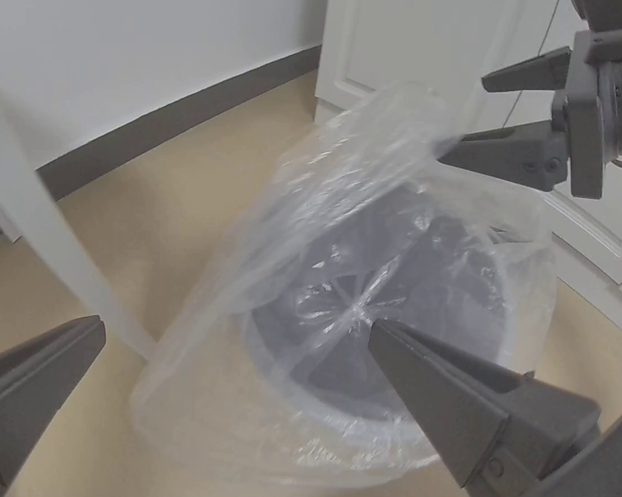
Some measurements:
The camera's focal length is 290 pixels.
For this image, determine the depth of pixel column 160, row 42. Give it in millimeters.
Maybe 430 millimeters.
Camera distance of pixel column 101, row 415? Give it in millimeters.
305 millimeters or so.
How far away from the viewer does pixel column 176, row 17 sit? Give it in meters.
Approximately 0.419 meters.
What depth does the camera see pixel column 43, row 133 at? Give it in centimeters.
35.3 centimeters from the camera.
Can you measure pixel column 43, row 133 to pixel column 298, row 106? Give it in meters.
Somewhere around 0.656 meters.
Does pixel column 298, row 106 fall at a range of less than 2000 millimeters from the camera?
yep
